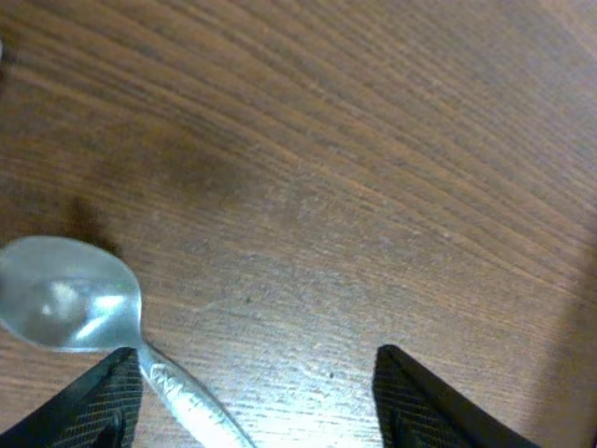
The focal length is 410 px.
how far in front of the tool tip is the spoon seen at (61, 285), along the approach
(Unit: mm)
11 millimeters
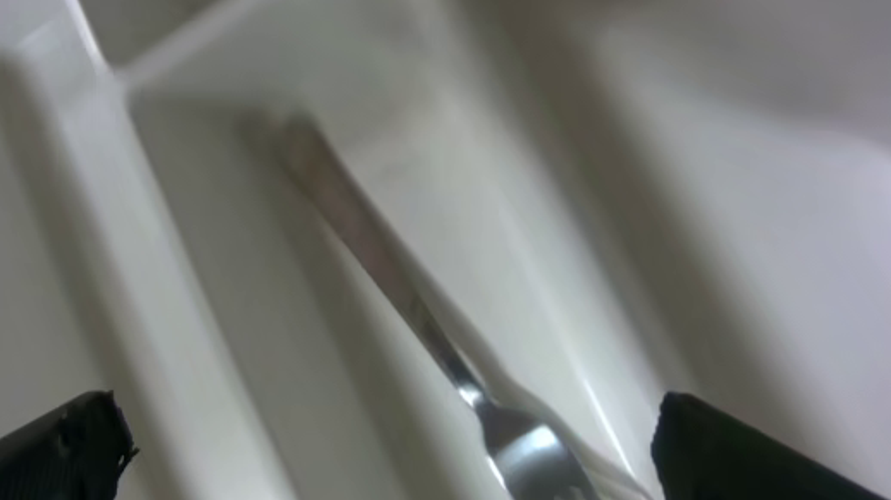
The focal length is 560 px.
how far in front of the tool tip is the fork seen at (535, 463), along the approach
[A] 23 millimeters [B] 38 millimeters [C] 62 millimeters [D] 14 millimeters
[C]
